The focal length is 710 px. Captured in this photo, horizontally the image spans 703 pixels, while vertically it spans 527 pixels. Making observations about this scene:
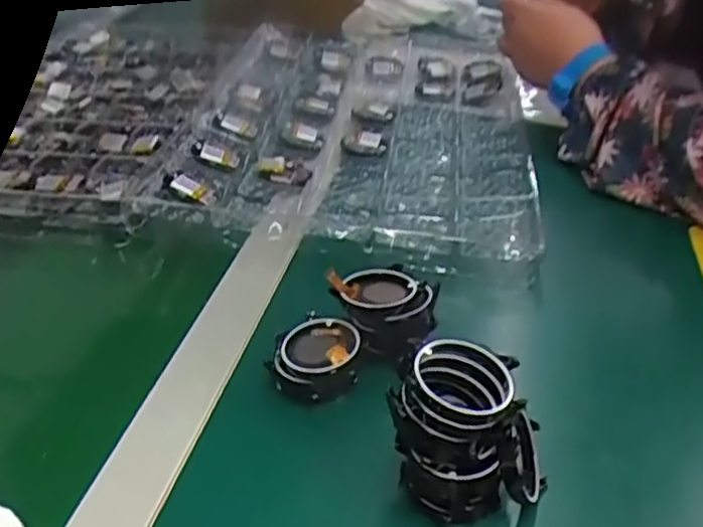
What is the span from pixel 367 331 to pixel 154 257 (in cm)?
22.2

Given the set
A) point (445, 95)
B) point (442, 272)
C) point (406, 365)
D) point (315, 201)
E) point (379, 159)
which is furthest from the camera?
point (445, 95)

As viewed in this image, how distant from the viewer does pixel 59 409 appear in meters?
0.614

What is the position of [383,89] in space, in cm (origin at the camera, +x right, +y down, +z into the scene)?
(3.3, -18.3, 74.6)

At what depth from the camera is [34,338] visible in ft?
1.942

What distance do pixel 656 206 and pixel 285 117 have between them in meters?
0.338

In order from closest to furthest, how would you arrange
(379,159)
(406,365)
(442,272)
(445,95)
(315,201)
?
1. (406,365)
2. (442,272)
3. (315,201)
4. (379,159)
5. (445,95)

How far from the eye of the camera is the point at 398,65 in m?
0.767

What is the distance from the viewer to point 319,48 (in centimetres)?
78.0

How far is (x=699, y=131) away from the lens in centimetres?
52.2

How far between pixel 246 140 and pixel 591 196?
0.297 metres

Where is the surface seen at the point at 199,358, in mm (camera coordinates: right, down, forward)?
(-96, 60, 450)

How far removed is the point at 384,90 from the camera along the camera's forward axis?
74.4cm

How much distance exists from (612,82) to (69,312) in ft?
1.665

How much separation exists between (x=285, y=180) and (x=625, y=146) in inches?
10.99

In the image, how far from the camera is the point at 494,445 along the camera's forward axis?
315mm

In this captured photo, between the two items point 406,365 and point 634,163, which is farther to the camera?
point 634,163

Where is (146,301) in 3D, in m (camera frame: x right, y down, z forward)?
(-0.167, 0.031, 0.580)

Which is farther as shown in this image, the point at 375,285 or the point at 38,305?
the point at 38,305

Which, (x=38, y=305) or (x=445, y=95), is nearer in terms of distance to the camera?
(x=38, y=305)

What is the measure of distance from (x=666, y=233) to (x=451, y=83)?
29.8 cm

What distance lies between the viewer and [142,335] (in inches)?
23.41

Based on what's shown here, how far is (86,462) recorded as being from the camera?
2.057ft
